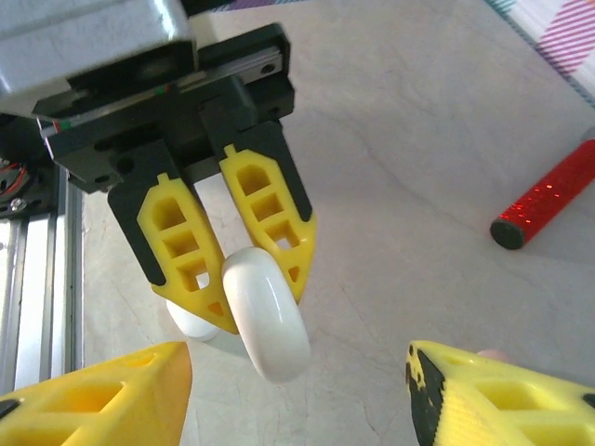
Depth check: which is nearer the camera, pixel <529, 389> or pixel <417, 86>? Answer: pixel <529, 389>
Tell me how far into the scene pixel <362, 38> sits, measured from the camera. (in cm) Answer: 59.8
Which of pixel <146, 238> and pixel <118, 245> is at the front, depth-wise? Answer: pixel <146, 238>
Depth difference? pixel <38, 347> vs. pixel <142, 242>. (in cm) Answer: 20.7
I want to know how far pixel <38, 347> is from pixel <146, 238>. (in cm) Answer: 29.8
